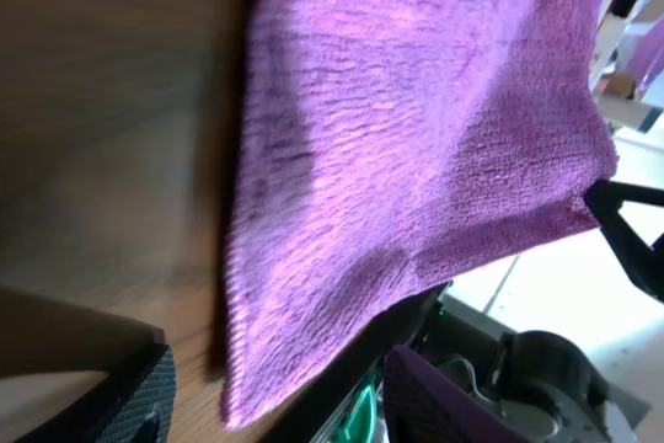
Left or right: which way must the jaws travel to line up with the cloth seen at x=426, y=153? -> right
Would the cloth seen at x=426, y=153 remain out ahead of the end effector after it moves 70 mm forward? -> yes
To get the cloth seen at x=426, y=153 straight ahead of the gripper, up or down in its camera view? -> up
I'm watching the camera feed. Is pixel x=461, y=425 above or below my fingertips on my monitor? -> below
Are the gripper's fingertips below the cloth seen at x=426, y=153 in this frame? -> yes
